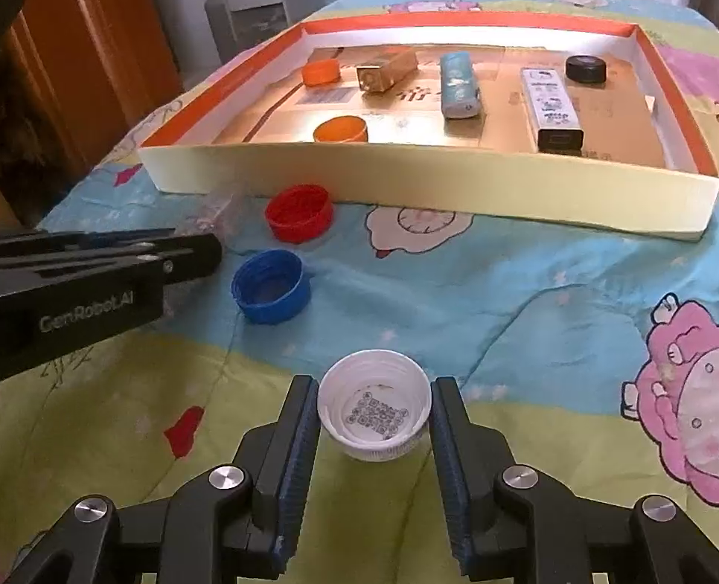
Between pixel <580, 12> and pixel <330, 107>, the one that comes first in depth is pixel <330, 107>.
Looking through the camera, pixel <441, 47> is about 13 inches away.
Out of pixel <165, 443> and pixel <316, 286>, closest to the camera is pixel <165, 443>.
Along the camera's viewing axis, pixel <214, 443> is 6 inches out.
The estimated distance from pixel <420, 326> to pixel <580, 12> is 18 inches.
